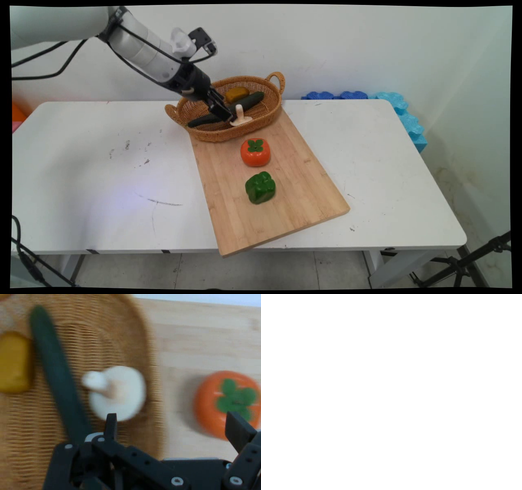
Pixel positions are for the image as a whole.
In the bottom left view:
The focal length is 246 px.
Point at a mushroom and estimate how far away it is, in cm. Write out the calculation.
Position in the image: (118, 392)
Endpoints: (110, 367), (121, 421)
Size in pixels = sqrt((121 - 110)^2 + (421 - 367)^2) = 55 px
Physical size ≈ 7.5 cm
Depth = focal length * physical size / size in pixels = 246 * 7.5 / 55 = 33.5 cm
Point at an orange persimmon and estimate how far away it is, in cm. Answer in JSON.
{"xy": [224, 402], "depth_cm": 28.8}
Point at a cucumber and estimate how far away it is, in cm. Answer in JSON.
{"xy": [57, 383], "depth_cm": 31.8}
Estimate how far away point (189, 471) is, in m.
0.109
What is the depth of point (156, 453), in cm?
27.7
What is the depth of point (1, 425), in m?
0.346
